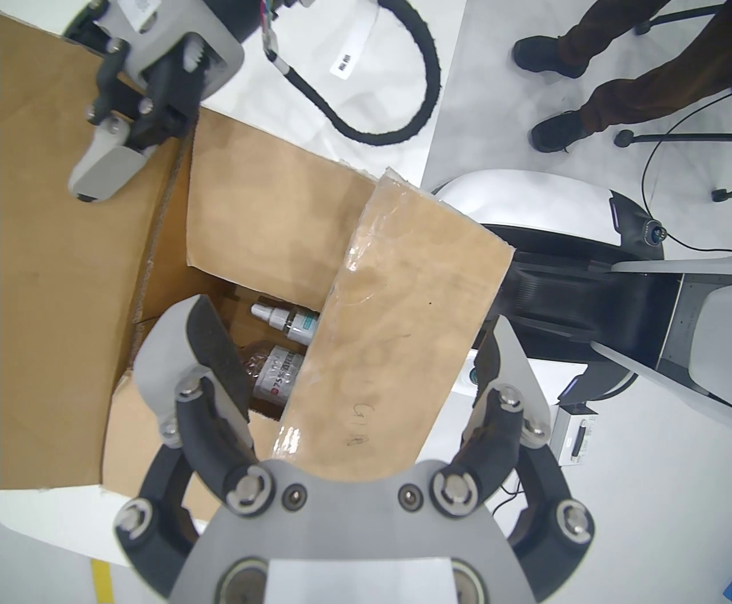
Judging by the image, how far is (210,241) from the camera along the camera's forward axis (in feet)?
0.707

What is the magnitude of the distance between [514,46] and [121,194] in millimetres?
1242

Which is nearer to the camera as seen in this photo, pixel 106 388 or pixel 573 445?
pixel 106 388

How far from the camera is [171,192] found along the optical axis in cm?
18.4

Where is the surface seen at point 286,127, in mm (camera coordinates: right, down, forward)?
(-82, -211, 319)

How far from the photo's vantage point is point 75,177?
5.50 inches

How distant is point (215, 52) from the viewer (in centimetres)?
12.5

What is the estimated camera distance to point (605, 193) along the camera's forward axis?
2.015 feet

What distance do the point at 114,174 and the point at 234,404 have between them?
0.154 metres

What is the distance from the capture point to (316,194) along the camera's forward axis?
19.6 centimetres

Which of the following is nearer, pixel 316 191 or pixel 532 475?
pixel 532 475

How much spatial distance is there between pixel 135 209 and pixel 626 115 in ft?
3.711

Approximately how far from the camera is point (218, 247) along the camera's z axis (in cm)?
21.8

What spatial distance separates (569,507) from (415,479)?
0.041 meters

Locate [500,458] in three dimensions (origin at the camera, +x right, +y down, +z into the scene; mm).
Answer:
(37, 39, 68)

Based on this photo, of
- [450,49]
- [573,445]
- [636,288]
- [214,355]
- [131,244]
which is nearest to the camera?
[214,355]

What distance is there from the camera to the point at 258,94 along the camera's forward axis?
12.22 inches

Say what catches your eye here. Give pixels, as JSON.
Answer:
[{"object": "brown labelled bottle", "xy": [273, 373]}, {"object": "small white dropper bottle", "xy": [285, 321]}]
